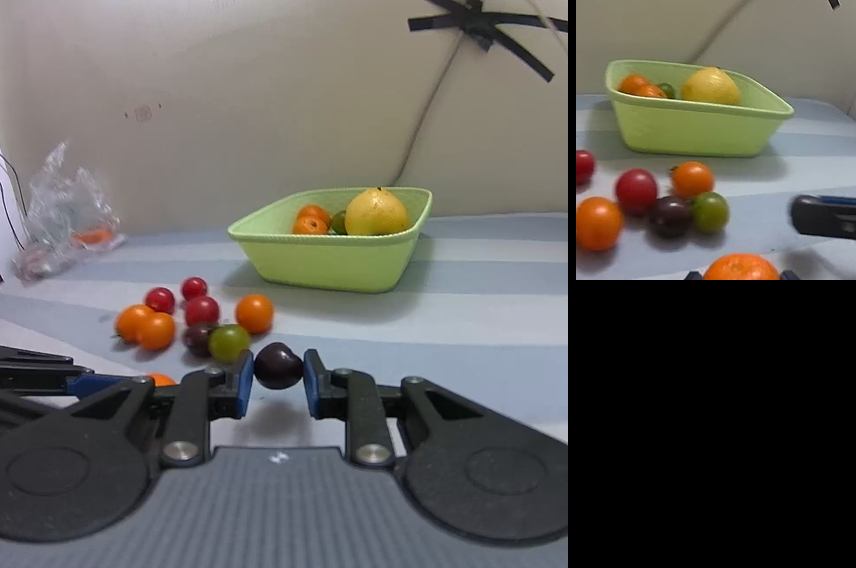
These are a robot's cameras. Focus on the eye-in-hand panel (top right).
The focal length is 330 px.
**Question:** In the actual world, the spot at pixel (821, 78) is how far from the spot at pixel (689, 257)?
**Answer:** Just about 20.6 inches.

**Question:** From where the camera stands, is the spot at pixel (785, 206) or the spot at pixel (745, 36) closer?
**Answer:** The nearer one is the spot at pixel (785, 206).

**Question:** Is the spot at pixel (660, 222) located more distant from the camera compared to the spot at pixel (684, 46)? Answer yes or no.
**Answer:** No

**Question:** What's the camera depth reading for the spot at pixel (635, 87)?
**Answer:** I'd estimate 14.5 inches.

